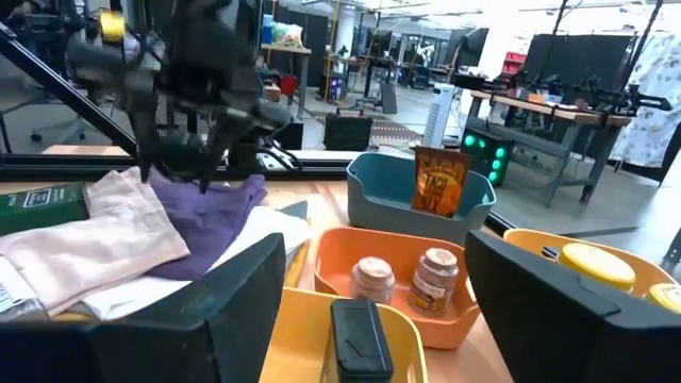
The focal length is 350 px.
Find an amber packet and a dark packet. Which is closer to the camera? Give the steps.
Amber packet: at (438, 181), depth ≈ 48.9 cm
Dark packet: at (362, 339), depth ≈ 20.0 cm
Depths: 20.0 < 48.9
Closer: dark packet
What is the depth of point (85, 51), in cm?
24.9
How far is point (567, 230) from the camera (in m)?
2.751
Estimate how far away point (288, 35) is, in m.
4.709
